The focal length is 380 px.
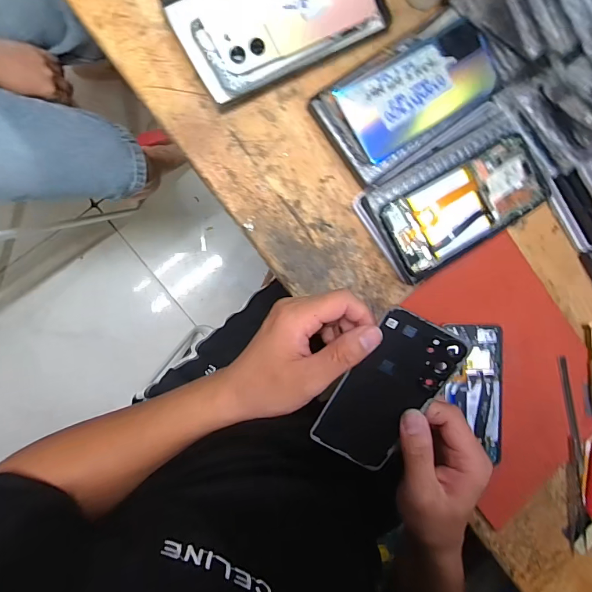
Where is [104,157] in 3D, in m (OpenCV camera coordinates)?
(-0.273, -0.198, 0.550)

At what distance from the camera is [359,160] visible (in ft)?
1.173

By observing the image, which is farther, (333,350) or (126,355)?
(126,355)

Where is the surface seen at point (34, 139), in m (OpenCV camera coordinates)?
(-0.344, -0.206, 0.508)

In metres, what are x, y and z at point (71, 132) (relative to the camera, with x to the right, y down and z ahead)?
(-0.303, -0.222, 0.522)

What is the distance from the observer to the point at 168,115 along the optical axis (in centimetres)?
34.5

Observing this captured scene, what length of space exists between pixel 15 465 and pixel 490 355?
1.414 feet

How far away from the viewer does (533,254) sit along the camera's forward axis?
401mm

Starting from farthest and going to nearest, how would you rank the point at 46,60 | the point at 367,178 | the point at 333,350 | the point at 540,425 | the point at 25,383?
the point at 25,383, the point at 46,60, the point at 540,425, the point at 367,178, the point at 333,350

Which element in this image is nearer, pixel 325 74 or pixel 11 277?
pixel 325 74

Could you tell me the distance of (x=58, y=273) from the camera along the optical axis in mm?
972

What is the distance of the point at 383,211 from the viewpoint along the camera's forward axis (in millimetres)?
349

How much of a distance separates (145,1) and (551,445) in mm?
583

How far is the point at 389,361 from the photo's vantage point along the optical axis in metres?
0.285

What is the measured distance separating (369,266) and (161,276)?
2.520 ft

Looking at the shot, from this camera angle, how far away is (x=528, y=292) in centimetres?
39.0

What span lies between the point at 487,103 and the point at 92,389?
101.8 cm

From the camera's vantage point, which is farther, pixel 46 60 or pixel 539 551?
pixel 46 60

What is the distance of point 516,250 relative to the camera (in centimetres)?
39.0

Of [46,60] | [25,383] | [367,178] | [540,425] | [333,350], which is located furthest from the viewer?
[25,383]

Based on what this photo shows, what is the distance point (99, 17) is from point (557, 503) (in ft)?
2.108

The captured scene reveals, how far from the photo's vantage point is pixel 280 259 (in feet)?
1.183

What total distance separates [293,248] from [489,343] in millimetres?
217
